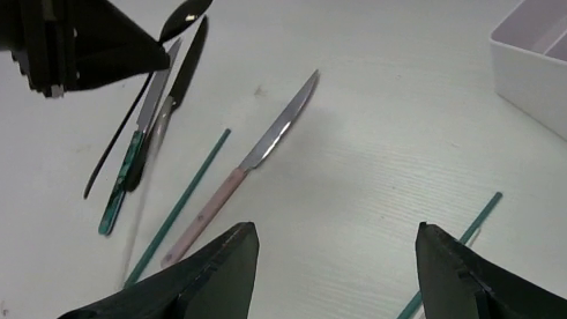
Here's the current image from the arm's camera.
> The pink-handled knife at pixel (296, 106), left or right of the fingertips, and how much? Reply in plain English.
That's 38 mm to the left.
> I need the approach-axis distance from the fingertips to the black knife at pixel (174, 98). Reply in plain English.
I'd say 296 mm.
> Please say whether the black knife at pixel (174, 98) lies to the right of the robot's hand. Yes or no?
no
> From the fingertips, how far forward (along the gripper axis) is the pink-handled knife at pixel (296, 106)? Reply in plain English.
245 mm or so.
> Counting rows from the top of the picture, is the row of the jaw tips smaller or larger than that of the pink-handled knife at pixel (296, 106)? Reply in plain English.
The row number is larger for the jaw tips.
